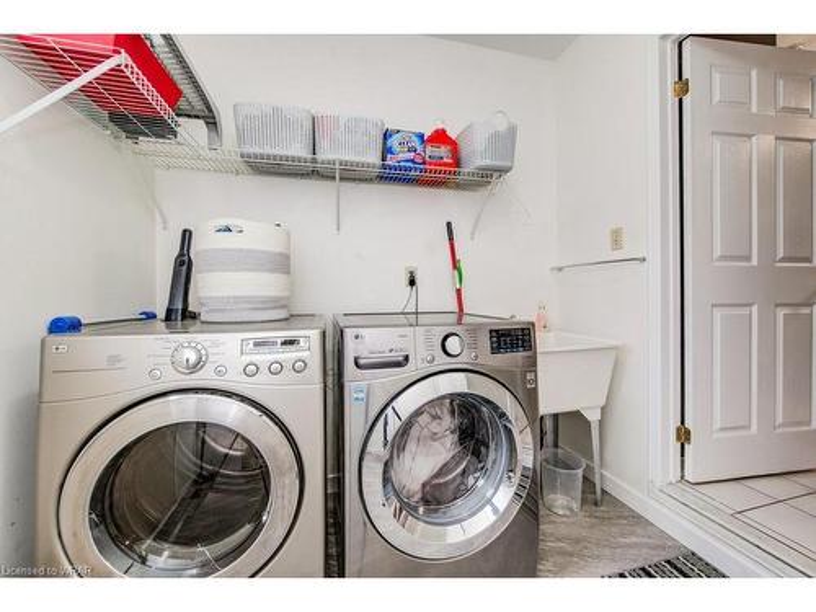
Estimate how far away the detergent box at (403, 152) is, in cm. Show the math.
Endpoints: (402, 129), (402, 182)
Real size ≈ 24.6 cm
Apparent size = 182 − 129 = 53 px
Focal length ≈ 350 px
Distance from the camera = focal length × real size ÷ apparent size = 350 × 24.6 ÷ 53 = 162.5 cm
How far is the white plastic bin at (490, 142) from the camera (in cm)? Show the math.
Endpoints: (497, 112), (496, 173)
Real size ≈ 28.5 cm
Apparent size = √((497 − 496)² + (173 − 112)²) = 61 px
Distance from the camera = focal length × real size ÷ apparent size = 350 × 28.5 ÷ 61 = 163.5 cm
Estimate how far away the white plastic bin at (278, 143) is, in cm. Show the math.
Endpoints: (236, 138), (314, 138)
Real size ≈ 32.4 cm
Apparent size = 314 − 236 = 78 px
Distance from the camera = focal length × real size ÷ apparent size = 350 × 32.4 ÷ 78 = 145.4 cm
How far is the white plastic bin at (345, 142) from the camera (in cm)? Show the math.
Endpoints: (314, 146), (382, 146)
Real size ≈ 29.4 cm
Apparent size = 382 − 314 = 68 px
Distance from the camera = focal length × real size ÷ apparent size = 350 × 29.4 ÷ 68 = 151.3 cm
